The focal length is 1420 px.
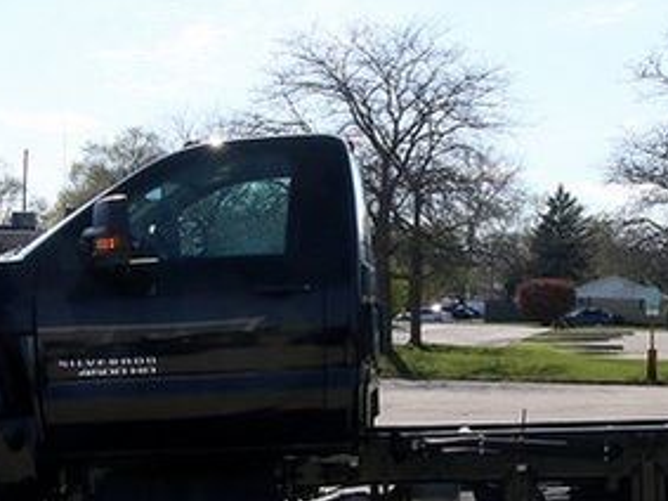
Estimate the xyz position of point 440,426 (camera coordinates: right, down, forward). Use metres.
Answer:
(0.60, 0.99, 7.93)

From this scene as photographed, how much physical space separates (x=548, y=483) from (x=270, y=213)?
2.05 m

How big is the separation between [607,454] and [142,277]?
2574 millimetres

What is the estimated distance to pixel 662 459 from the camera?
7374mm

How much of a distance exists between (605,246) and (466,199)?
8.49m

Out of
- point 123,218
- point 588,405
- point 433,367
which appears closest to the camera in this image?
point 123,218

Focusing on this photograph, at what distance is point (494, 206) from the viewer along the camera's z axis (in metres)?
40.8

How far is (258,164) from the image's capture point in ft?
24.1

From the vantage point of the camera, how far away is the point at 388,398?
980 inches

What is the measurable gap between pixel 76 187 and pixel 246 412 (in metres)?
58.2

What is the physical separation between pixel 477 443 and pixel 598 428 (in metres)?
0.66

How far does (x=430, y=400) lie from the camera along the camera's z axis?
2432 centimetres

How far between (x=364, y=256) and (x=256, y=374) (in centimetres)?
87

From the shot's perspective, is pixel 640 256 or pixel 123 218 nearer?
pixel 123 218

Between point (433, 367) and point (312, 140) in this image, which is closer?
point (312, 140)

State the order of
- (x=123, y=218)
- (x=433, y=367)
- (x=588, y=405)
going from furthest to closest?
(x=433, y=367)
(x=588, y=405)
(x=123, y=218)

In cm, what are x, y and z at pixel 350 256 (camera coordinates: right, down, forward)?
(9, 3, 722)

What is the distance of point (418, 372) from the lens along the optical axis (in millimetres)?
34685

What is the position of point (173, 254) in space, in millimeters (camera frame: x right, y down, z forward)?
(-802, 20, 7229)

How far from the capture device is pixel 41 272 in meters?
7.18

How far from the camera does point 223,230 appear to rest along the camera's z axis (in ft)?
23.9

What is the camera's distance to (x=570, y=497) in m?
7.46

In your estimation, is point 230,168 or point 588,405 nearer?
point 230,168
